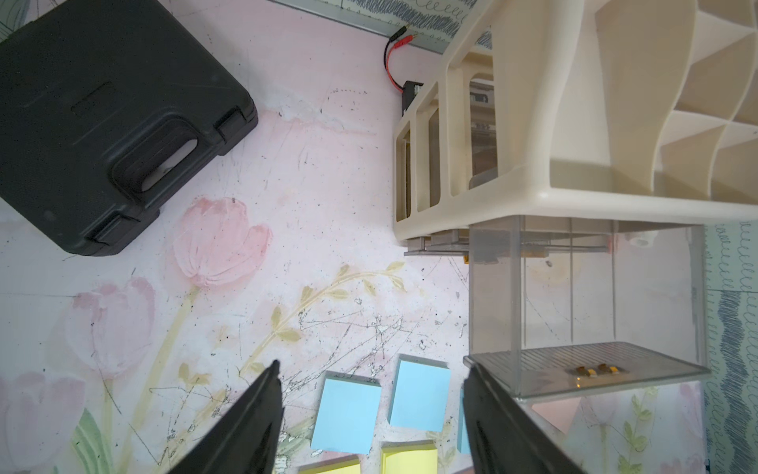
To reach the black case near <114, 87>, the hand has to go left.
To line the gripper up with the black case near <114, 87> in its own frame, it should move 263 millimeters left and 88 millimeters up.
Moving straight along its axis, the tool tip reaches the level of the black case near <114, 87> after 240 millimeters.
